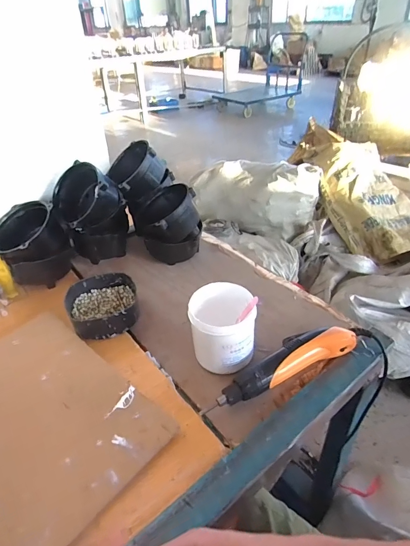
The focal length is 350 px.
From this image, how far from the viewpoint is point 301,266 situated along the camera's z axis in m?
1.72

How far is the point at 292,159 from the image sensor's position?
85.64 inches

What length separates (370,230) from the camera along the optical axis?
5.207 feet

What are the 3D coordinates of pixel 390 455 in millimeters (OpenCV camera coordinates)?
(649, 640, 1214)

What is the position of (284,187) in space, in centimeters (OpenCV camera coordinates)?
(39.3, -42.2, 172.4)

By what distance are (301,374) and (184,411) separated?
7.27 inches

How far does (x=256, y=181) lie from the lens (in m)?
1.83

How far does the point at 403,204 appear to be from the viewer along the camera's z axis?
1.77 meters

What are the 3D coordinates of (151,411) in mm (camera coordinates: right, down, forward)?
(-70, 183, 460)

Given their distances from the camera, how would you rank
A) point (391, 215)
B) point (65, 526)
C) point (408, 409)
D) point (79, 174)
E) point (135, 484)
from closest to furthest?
point (65, 526) < point (135, 484) < point (79, 174) < point (408, 409) < point (391, 215)

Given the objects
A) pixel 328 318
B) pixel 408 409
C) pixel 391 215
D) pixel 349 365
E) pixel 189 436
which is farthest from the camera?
pixel 391 215

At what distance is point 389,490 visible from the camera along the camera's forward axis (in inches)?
33.55

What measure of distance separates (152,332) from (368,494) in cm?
71.2

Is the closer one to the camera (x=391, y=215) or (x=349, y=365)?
(x=349, y=365)

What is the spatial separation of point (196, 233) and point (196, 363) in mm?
282

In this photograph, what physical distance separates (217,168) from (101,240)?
54.24 inches

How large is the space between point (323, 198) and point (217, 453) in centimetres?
157.3

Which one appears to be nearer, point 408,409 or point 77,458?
point 77,458

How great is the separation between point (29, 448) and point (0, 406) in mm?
85

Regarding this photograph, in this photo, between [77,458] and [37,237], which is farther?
[37,237]

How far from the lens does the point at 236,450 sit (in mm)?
427

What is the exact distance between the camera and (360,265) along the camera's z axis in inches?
59.05

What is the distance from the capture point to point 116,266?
766 millimetres
